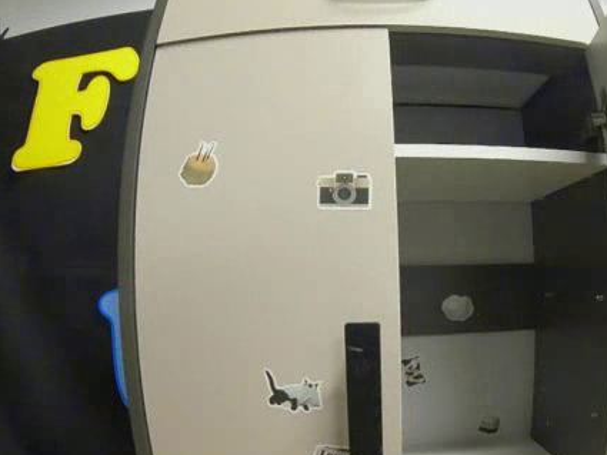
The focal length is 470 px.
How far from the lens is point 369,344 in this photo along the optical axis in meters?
0.36

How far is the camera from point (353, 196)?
1.379 ft

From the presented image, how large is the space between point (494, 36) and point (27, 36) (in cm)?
110.2

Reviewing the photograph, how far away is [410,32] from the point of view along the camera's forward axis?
456 millimetres

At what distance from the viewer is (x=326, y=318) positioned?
1.326ft

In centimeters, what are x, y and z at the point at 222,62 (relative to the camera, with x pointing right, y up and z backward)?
(-9.0, 20.3, -45.9)

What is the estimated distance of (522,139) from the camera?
70.8 centimetres

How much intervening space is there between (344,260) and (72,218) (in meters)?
0.67

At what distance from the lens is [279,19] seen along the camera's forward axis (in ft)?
1.51

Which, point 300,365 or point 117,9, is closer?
point 300,365

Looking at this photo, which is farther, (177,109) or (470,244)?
(470,244)

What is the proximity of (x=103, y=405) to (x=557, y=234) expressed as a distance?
0.88 m

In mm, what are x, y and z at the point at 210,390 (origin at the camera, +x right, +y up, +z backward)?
(-92, -172, -404)

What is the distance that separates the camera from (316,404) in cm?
39.3

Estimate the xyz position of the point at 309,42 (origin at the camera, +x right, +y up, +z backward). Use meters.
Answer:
(0.001, 0.227, -0.454)

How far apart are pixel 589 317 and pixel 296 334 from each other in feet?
1.19

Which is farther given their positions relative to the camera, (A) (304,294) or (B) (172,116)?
(B) (172,116)

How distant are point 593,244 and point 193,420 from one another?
19.64 inches

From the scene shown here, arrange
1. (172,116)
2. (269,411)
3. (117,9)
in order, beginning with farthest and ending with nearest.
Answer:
(117,9) > (172,116) > (269,411)

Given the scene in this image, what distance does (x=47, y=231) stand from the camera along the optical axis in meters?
0.84

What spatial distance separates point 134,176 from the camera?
0.44 meters

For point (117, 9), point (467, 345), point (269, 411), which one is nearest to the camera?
point (269, 411)

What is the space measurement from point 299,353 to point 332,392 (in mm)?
52
